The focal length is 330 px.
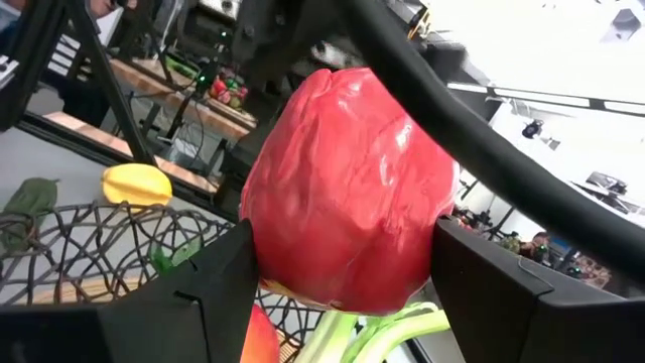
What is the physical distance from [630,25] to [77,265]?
14.828ft

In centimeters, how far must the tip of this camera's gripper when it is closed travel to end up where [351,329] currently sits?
21.0

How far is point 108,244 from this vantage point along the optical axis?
0.926 ft

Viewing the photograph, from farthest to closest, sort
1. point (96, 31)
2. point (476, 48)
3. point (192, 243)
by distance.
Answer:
point (476, 48), point (96, 31), point (192, 243)

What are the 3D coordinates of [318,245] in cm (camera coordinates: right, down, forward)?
(0.0, 1.8, 8.7)

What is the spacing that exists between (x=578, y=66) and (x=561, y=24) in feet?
1.742

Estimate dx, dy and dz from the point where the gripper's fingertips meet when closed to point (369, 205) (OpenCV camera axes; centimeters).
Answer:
(0.3, -1.1, -2.2)

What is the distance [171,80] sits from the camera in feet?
5.184

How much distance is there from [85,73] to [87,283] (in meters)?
1.555

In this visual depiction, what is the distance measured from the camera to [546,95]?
4.082 metres

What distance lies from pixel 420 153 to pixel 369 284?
3.9cm

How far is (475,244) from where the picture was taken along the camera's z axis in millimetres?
82

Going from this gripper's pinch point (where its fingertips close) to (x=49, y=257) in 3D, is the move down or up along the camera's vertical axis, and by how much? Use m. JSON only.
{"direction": "down", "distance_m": 0.041}

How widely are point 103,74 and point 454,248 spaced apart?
579 mm

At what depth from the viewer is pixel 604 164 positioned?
4.114 meters

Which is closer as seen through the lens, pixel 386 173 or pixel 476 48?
pixel 386 173

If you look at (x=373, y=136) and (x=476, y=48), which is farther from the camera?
(x=476, y=48)

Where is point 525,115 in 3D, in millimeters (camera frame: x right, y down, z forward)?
(2980, -906, 4708)

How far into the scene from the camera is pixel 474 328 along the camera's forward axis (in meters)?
0.079

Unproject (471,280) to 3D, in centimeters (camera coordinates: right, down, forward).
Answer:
(3.7, 2.5, 7.9)

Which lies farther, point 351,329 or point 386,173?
point 351,329

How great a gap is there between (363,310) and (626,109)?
4.809 m

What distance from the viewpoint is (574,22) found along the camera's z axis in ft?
10.961

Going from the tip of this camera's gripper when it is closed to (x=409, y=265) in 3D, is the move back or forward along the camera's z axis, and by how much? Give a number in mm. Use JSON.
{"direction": "back", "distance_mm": 19}

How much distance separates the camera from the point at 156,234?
328 millimetres

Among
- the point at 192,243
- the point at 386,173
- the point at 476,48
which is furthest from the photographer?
the point at 476,48

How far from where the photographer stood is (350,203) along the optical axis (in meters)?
0.087
